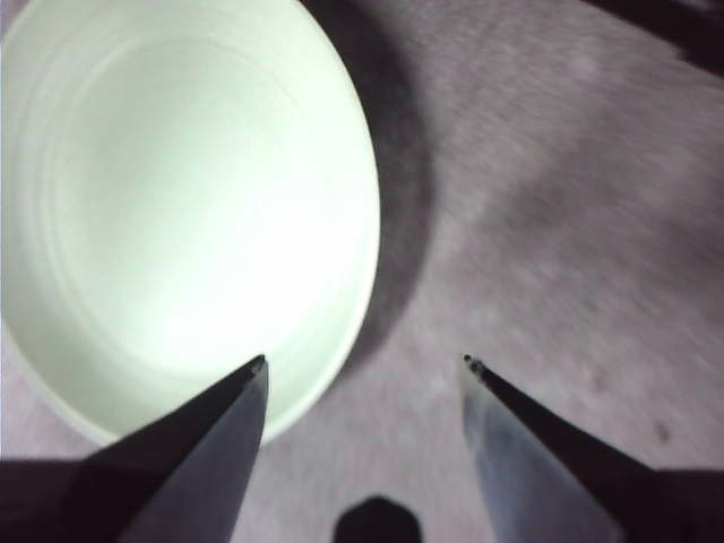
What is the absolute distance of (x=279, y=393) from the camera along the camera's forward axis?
206 millimetres

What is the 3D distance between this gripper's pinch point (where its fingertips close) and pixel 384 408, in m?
0.08

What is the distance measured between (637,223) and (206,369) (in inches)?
7.29

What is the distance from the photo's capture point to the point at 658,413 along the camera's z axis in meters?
0.17

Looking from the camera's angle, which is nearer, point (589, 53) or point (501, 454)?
point (501, 454)

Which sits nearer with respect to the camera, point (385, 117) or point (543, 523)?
point (543, 523)

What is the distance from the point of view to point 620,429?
6.97 inches

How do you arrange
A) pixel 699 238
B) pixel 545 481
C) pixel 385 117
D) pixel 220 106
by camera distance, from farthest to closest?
pixel 220 106 > pixel 385 117 > pixel 699 238 > pixel 545 481

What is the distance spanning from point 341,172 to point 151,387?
140 mm

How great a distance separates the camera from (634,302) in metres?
0.17

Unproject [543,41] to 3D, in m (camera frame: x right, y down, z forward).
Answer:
(0.058, -0.078, 0.174)

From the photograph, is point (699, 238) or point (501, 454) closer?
point (501, 454)

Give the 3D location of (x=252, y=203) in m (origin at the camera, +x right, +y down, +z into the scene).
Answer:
(-0.050, -0.028, 0.216)

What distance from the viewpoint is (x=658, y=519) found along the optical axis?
0.198 feet

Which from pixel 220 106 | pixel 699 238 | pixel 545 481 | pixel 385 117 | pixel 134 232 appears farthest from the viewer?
pixel 134 232

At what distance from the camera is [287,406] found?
7.70 inches

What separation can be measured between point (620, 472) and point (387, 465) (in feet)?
0.47

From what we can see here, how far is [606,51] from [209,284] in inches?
7.03

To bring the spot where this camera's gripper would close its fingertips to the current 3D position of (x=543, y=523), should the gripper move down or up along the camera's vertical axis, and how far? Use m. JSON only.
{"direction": "down", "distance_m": 0.018}

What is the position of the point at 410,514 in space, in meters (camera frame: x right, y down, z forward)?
(0.016, 0.099, 0.207)

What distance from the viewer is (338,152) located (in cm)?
19.1

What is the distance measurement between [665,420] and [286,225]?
15.6cm

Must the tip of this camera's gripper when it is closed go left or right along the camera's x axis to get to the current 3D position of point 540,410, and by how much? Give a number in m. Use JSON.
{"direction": "right", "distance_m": 0.034}

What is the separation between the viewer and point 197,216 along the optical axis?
0.23 meters

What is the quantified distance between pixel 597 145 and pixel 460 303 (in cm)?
7.2

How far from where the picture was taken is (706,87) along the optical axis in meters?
0.16

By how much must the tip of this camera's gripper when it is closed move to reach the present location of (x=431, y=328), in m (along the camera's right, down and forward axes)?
(0.023, -0.003, 0.063)
